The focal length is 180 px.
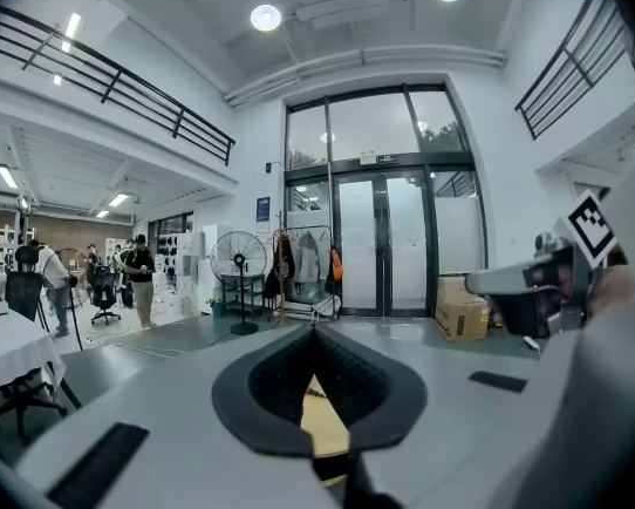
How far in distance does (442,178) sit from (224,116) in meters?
4.727

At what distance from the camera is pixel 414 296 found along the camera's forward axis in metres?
2.687

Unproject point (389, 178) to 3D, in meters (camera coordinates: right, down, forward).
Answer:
(1.252, -1.289, 2.762)

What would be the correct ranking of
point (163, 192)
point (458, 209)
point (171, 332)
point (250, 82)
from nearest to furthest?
point (171, 332) < point (458, 209) < point (250, 82) < point (163, 192)

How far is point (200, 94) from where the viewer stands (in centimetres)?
232.9

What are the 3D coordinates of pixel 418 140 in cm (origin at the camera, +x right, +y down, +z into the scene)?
(186.7, -204.4, 258.4)

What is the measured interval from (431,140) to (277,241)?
3388 millimetres

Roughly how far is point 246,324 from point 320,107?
449.6 cm

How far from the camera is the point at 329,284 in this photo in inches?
102.61

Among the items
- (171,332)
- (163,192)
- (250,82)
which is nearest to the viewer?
(171,332)

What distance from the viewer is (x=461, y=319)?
1.723m

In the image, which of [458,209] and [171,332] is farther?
[458,209]

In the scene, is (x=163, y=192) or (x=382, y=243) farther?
(x=163, y=192)

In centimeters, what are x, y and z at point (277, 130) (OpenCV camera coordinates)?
(-82.5, -253.4, 307.6)

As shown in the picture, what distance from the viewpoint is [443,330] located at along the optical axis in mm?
2030

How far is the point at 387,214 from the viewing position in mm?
2791

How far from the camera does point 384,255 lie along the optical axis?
110.80 inches

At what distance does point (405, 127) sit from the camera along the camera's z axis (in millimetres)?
2642

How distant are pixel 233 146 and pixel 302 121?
1676 millimetres

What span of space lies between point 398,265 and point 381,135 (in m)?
2.399

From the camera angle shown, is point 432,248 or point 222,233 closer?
point 432,248

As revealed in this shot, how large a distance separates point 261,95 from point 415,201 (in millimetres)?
3903

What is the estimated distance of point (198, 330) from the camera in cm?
227.5
